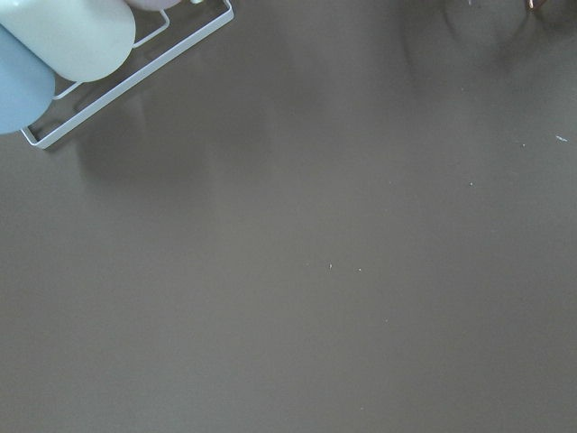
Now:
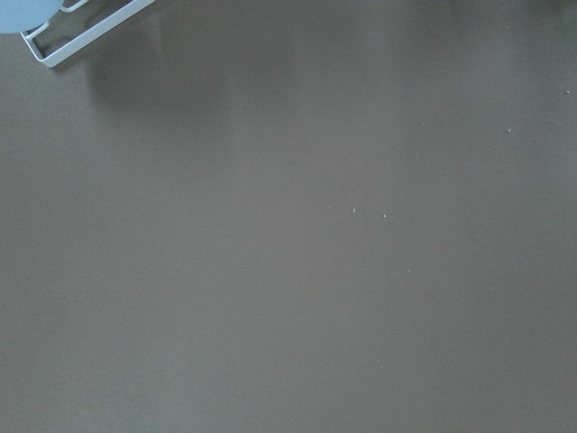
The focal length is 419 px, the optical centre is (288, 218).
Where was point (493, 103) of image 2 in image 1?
[454, 159]
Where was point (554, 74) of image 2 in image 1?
[510, 129]
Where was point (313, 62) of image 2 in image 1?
[285, 131]
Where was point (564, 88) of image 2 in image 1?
[520, 141]
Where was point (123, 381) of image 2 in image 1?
out of view
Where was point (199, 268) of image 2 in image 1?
[188, 329]
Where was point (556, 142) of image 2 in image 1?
[516, 192]
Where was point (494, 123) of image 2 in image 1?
[456, 177]
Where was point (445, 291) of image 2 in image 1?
[422, 339]
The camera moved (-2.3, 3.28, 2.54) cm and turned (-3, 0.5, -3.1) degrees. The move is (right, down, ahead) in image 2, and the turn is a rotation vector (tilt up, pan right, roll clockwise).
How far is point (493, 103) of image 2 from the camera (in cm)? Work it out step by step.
Same point in image 1: (454, 159)
Lens distortion: small
Without the rotation = (454, 159) rotated by (3, -0.5, 3.1) degrees = (455, 146)
Parallax in y = 146 - 103 = 43 px
Pixels from centre = 146 - 218 = -72 px
Depth = (focal length × move down - pixels from centre × move ahead) / parallax = (419 × 3.28 - (-72) × 2.54) / 43 = (1374.32 - (-182.88)) / 43 = 1557.2 / 43 = 36.2 cm
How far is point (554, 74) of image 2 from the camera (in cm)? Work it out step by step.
Same point in image 1: (510, 129)
Lens distortion: small
Without the rotation = (510, 129) rotated by (3, -0.5, 3.1) degrees = (513, 118)
Parallax in y = 118 - 74 = 44 px
Pixels from centre = 118 - 218 = -100 px
Depth = (focal length × move down - pixels from centre × move ahead) / parallax = (419 × 3.28 - (-100) × 2.54) / 44 = (1374.32 - (-254)) / 44 = 1628.32 / 44 = 37.0 cm
